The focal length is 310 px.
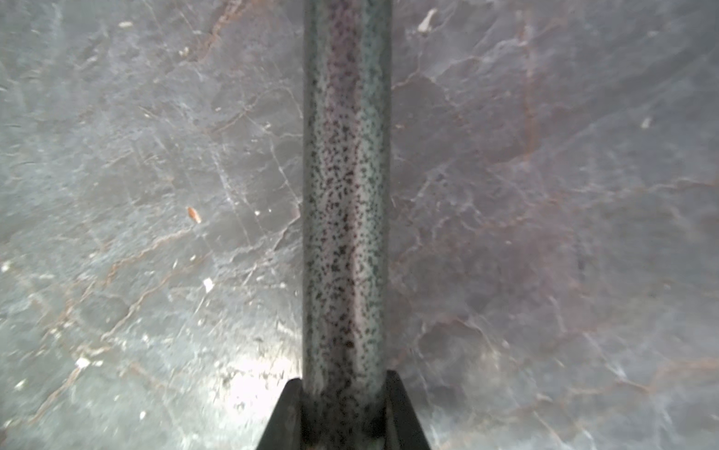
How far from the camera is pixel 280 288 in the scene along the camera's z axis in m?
0.114

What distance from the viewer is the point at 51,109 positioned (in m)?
0.114

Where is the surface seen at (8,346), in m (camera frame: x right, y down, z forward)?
(-0.151, 0.049, 0.123)

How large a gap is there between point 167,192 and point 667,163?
171 mm

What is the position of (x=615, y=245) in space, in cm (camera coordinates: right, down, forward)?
(8.4, 0.6, 10.8)

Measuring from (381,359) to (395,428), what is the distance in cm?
1.4

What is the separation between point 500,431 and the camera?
0.114 metres

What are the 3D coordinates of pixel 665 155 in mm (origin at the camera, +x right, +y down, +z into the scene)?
(96, -20, 105)

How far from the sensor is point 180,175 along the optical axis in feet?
0.371

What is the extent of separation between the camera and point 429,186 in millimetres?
109

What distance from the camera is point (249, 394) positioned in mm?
118

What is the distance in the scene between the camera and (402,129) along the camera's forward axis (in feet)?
0.355

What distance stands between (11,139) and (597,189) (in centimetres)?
21.9

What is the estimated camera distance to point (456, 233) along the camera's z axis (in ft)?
0.360

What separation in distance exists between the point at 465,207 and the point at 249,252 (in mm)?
79

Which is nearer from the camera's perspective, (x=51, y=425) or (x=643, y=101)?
(x=643, y=101)

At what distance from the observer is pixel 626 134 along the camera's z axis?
0.345 ft

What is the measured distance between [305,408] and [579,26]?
13.3 cm

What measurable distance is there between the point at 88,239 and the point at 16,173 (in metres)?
0.039
